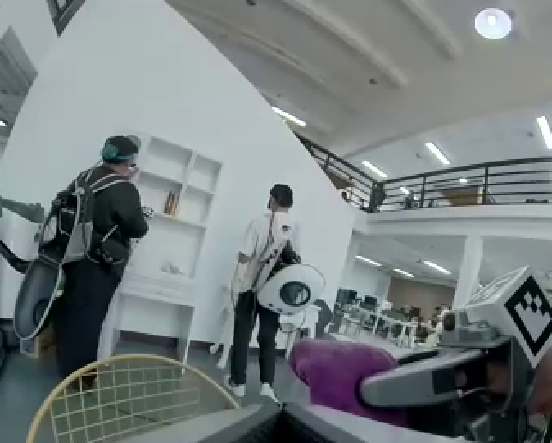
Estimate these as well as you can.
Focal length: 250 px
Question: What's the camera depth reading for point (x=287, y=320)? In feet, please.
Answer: The depth is 7.7 feet.

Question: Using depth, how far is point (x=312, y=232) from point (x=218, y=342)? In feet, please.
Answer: I'd say 5.4 feet.

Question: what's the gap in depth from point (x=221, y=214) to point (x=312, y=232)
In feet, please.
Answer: Around 1.7 feet, I think.

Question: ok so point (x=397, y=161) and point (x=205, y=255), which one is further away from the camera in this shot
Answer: Point (x=397, y=161) is further.

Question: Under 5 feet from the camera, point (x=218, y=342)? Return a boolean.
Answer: False

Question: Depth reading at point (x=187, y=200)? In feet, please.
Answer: That's 7.5 feet.

